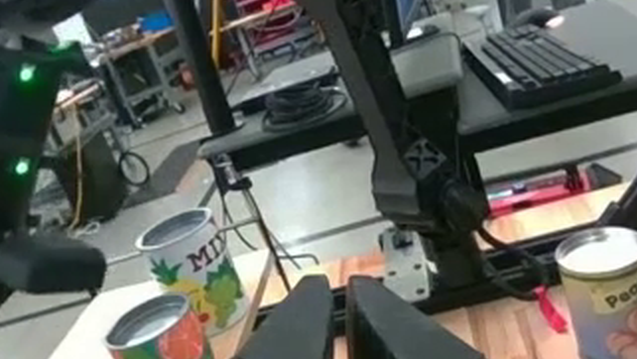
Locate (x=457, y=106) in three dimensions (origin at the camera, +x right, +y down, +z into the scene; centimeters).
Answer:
(21.6, -11.5, 102.4)

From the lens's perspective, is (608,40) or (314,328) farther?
(608,40)

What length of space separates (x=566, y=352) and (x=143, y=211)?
3.737 m

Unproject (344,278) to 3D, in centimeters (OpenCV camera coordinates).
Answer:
(3.1, 12.4, 80.3)

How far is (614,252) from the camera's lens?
51.1cm

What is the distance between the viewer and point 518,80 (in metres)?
1.024

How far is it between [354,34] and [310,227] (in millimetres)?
2660

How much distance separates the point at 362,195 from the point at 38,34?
2.980m

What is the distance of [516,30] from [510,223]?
26.05 inches

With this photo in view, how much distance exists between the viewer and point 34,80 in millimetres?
392

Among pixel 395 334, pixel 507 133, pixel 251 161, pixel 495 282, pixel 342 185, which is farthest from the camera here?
pixel 342 185

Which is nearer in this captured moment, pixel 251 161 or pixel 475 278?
pixel 475 278

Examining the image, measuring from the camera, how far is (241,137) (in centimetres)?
112.3

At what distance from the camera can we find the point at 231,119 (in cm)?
115.6

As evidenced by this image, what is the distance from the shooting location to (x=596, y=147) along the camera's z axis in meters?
2.724

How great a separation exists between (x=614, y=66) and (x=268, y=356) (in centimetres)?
104.4

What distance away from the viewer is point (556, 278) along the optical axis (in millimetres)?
663

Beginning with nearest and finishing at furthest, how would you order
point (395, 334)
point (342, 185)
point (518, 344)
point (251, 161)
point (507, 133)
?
point (395, 334)
point (518, 344)
point (507, 133)
point (251, 161)
point (342, 185)

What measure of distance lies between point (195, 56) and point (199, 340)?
0.748 meters

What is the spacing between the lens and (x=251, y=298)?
1.732 feet

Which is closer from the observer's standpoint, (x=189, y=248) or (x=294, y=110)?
(x=189, y=248)

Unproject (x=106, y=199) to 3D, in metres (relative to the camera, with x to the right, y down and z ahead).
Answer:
(-1.478, 0.139, 4.376)

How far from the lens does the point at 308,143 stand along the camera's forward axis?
3.529ft
